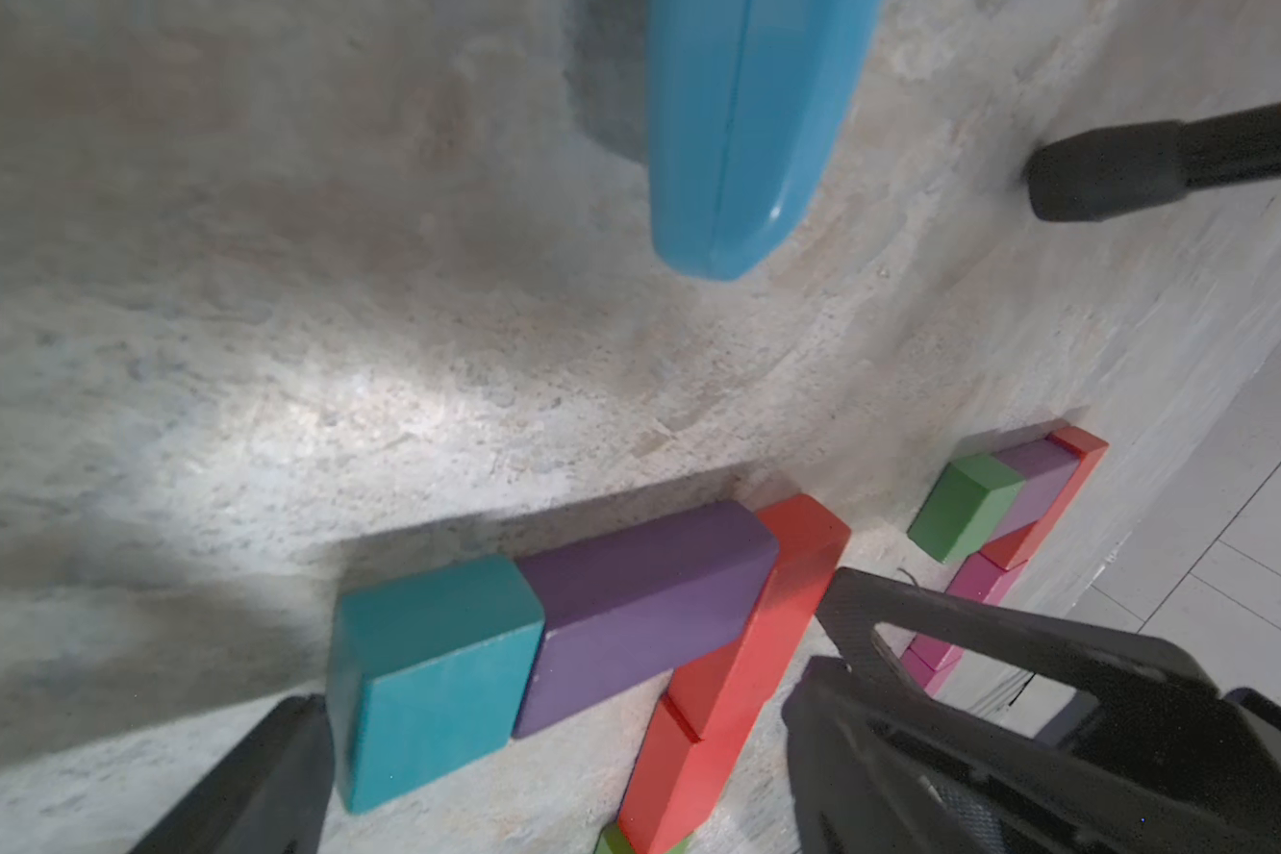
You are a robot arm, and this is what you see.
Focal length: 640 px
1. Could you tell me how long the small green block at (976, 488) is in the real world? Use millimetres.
approx. 37 mm
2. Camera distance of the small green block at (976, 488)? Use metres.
approx. 0.207 m
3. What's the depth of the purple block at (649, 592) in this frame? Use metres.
approx. 0.114 m
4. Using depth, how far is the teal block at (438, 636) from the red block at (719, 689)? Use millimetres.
approx. 94 mm
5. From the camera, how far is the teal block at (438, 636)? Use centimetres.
approx. 9.2 cm
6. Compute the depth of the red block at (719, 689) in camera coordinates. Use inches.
approx. 6.2 in
